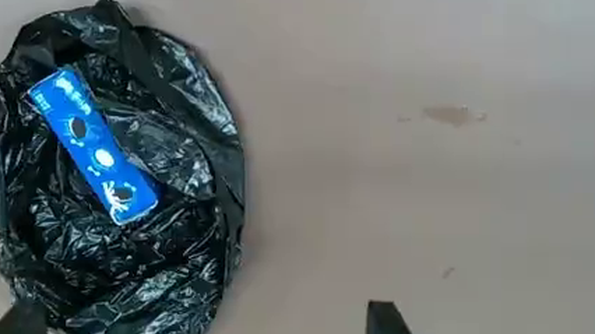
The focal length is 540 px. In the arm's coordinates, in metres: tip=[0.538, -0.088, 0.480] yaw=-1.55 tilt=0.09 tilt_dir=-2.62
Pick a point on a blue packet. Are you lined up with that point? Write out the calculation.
Blue packet: pixel (126, 192)
Where the gripper would land: (220, 95)
Error right in the image ≈ -0.103 m
Error up in the image ≈ -0.099 m
Image right, in the arm's axes = (cos(yaw), sin(yaw)) = (cos(-1.55), sin(-1.55)) = (0.021, -1.000)
Image up, in the arm's axes = (-sin(yaw), cos(yaw)) = (1.000, 0.021)
Move = error right × image right + error up × image up = -0.103 × (0.021, -1.000) + (-0.099) × (1.000, 0.021) = (-0.101, 0.101) m
New position = tip + move = (0.538, -0.088) + (-0.101, 0.101) = (0.437, 0.013) m
Distance to move = √((-0.101)² + 0.101²) = 0.143 m
Lined up (within 0.02 m)? 0.143 ≥ 0.02, so no
